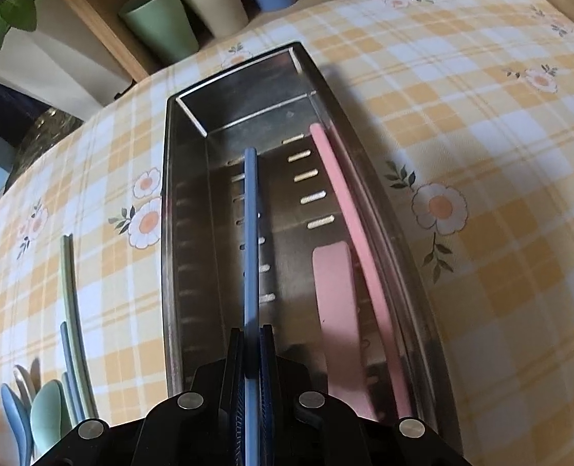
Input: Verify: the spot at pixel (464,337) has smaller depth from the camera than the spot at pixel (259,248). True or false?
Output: true
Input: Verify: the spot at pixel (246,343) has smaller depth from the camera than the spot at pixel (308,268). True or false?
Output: true
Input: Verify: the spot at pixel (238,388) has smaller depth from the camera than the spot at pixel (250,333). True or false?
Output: true
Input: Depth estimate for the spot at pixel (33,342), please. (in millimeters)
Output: 186
